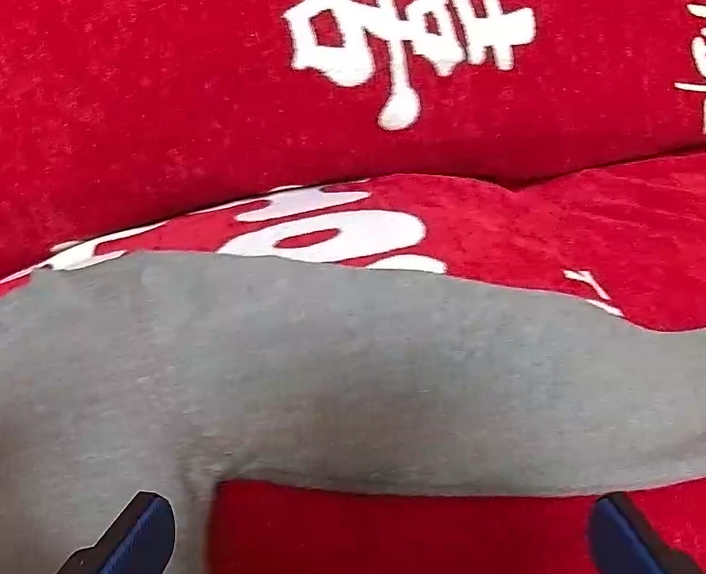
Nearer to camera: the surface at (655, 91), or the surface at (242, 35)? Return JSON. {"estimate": "surface at (242, 35)"}
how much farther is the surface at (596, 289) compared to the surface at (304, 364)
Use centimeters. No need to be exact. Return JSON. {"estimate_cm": 7}
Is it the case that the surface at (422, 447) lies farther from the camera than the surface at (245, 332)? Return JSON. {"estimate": false}
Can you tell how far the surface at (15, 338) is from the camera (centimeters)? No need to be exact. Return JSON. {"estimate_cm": 28}
